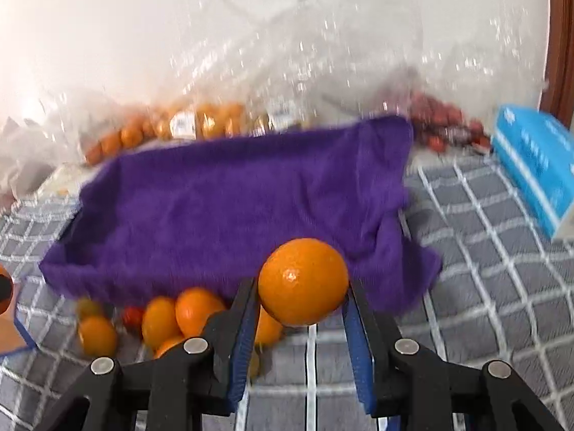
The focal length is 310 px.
Identify the blue tissue pack and give its position relative to the camera as x, y, z in inches, using the axes x right, y down, z forward.
(8.9, -2.0, 9.1)
